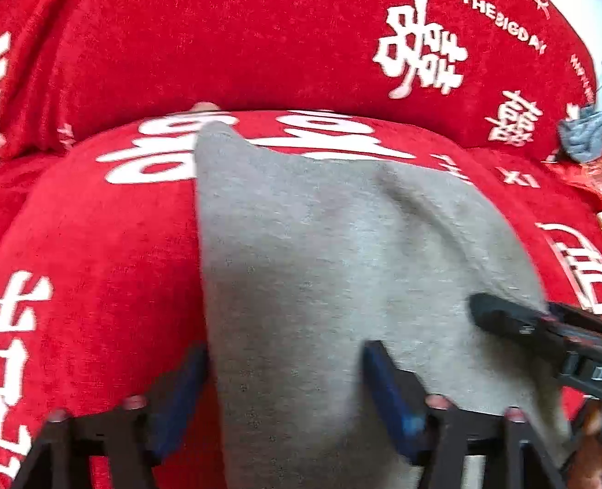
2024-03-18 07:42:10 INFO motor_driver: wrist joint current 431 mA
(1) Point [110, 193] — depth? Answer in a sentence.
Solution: It's roughly 223 mm from the lens.
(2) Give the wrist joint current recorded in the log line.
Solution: 431 mA
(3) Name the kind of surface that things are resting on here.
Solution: Red fabric with white lettering
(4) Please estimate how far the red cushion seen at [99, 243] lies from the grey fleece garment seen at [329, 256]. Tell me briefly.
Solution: 174 mm
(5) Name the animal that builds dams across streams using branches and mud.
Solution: The beaver
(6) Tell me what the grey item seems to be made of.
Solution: It seems to be made of a soft, fuzzy fabric such as fleece or felt.
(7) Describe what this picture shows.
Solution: A piece of soft grey cloth is draped over red fabric printed with white characters, with dark gripper fingers reaching in from the bottom and right.
